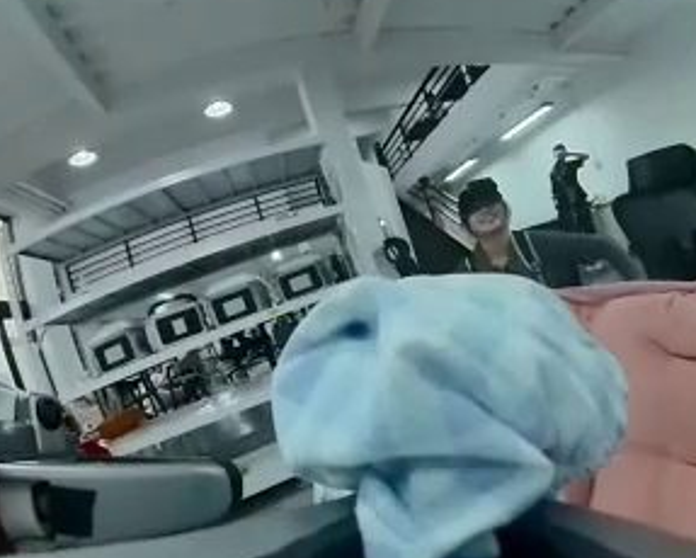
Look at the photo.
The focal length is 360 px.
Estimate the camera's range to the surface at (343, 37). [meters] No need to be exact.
2.8
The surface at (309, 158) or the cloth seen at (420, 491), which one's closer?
cloth seen at (420, 491)
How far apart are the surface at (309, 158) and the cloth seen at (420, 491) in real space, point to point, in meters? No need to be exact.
2.6
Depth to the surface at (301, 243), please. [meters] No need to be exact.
2.6
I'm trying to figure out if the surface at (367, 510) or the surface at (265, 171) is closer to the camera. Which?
surface at (367, 510)
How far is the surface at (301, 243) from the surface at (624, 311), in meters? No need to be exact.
2.3
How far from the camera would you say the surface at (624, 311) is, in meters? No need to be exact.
0.4
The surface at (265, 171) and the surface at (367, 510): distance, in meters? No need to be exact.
2.5
